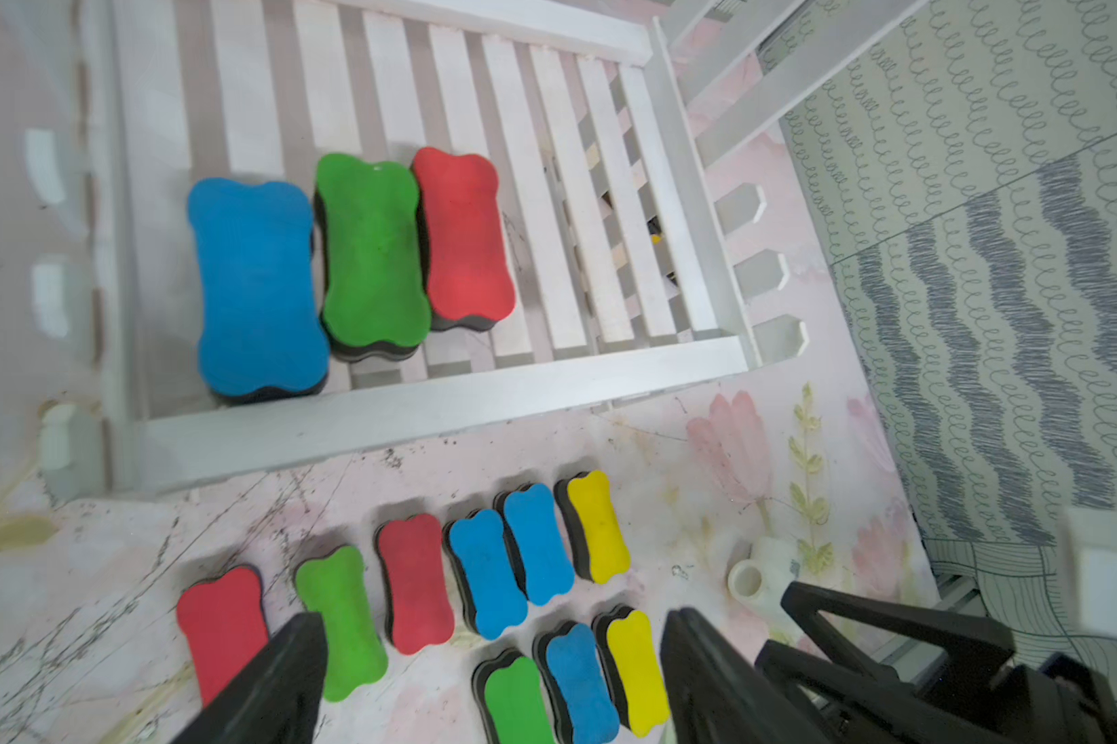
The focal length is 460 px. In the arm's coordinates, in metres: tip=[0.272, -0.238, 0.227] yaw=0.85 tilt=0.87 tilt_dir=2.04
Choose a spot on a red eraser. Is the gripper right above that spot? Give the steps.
Red eraser: at (220, 607)
Where the gripper would land: (363, 575)
Gap right in the picture ≈ -0.070 m
Gap up in the picture ≈ -0.011 m
Picture right, in the arm's axes = (cos(yaw), sin(yaw)) = (cos(0.85), sin(0.85)) = (0.660, 0.751)
Picture up, in the arm's axes = (-sin(yaw), cos(yaw)) = (-0.751, 0.660)
Move = gap right × picture right + gap up × picture up = -0.070 × (0.660, 0.751) + (-0.011) × (-0.751, 0.660) = (-0.038, -0.060) m
Target = tip + move = (0.272, -0.238) + (-0.038, -0.060) = (0.234, -0.298) m
Length of the move = √((-0.038)² + (-0.060)²) = 0.071 m
Lined up (within 0.02 m)? 0.071 ≥ 0.02, so no
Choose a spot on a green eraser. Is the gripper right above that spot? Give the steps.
Green eraser: at (328, 579)
Where the gripper would land: (363, 575)
Gap right in the picture ≈ -0.019 m
Gap up in the picture ≈ -0.001 m
Picture right, in the arm's axes = (cos(yaw), sin(yaw)) = (cos(0.85), sin(0.85)) = (0.660, 0.751)
Picture up, in the arm's axes = (-sin(yaw), cos(yaw)) = (-0.751, 0.660)
Move = gap right × picture right + gap up × picture up = -0.019 × (0.660, 0.751) + (-0.001) × (-0.751, 0.660) = (-0.012, -0.015) m
Target = tip + move = (0.272, -0.238) + (-0.012, -0.015) = (0.260, -0.253) m
Length of the move = √((-0.012)² + (-0.015)²) = 0.019 m
Lined up (within 0.02 m)? 0.019 < 0.02, so yes
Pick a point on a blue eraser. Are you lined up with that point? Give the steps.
Blue eraser: at (265, 350)
Where the gripper would land: (363, 575)
Gap right in the picture ≈ -0.056 m
Gap up in the picture ≈ 0.072 m
Picture right, in the arm's axes = (cos(yaw), sin(yaw)) = (cos(0.85), sin(0.85)) = (0.660, 0.751)
Picture up, in the arm's axes = (-sin(yaw), cos(yaw)) = (-0.751, 0.660)
Move = gap right × picture right + gap up × picture up = -0.056 × (0.660, 0.751) + 0.072 × (-0.751, 0.660) = (-0.091, 0.005) m
Target = tip + move = (0.272, -0.238) + (-0.091, 0.005) = (0.181, -0.233) m
Length of the move = √((-0.091)² + 0.005²) = 0.091 m
Lined up (within 0.02 m)? 0.091 ≥ 0.02, so no
